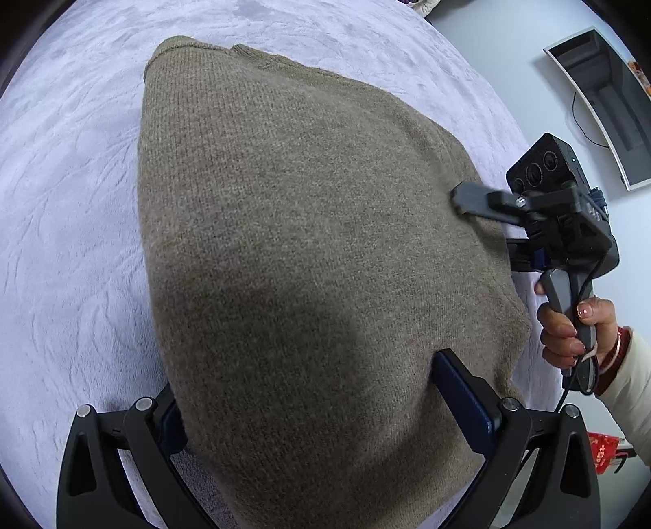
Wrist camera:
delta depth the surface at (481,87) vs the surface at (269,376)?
23.5 cm
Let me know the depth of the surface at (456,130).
22.8 cm
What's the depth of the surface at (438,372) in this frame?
9.9 cm
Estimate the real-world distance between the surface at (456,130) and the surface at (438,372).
27.1 cm
